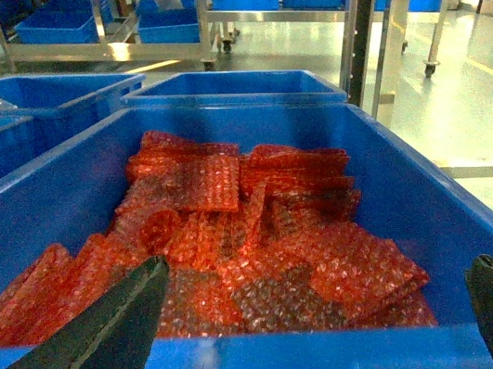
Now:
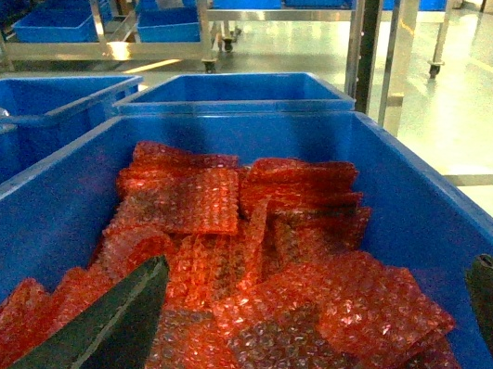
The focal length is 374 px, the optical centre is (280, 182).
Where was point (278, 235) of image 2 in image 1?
[275, 213]
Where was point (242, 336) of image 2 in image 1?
[243, 289]
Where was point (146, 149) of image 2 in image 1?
[153, 138]
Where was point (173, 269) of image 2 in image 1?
[181, 238]
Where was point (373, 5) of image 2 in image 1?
[365, 5]
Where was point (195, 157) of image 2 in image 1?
[198, 145]
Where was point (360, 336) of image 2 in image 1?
[346, 287]
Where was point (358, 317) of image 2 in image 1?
[344, 272]
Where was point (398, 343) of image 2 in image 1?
[378, 292]
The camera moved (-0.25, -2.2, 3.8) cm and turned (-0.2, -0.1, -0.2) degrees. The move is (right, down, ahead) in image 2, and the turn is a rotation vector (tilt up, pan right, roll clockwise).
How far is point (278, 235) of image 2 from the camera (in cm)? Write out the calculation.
Match in image 1: (275, 213)
Lens distortion: small
Without the rotation = (275, 213) rotated by (0.2, 0.1, 0.2) degrees = (276, 212)
Parallax in y = 212 − 235 = -23 px
Pixels from centre = 212 − 182 = 30 px
Depth = (focal length × move down − pixels from centre × move ahead) ÷ parallax = (374 × (-2.2) − 30 × 3.8) ÷ (-23) = (-822.8 − 114) ÷ (-23) = -936.8 ÷ (-23) = 40.7 cm
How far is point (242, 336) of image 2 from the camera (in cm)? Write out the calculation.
Match in image 1: (243, 289)
Lens distortion: small
Without the rotation = (243, 289) rotated by (0.2, 0.1, 0.2) degrees = (243, 287)
Parallax in y = 287 − 336 = -49 px
Pixels from centre = 287 − 182 = 105 px
Depth = (focal length × move down − pixels from centre × move ahead) ÷ parallax = (374 × (-2.2) − 105 × 3.8) ÷ (-49) = (-822.8 − 399) ÷ (-49) = -1221.8 ÷ (-49) = 24.9 cm
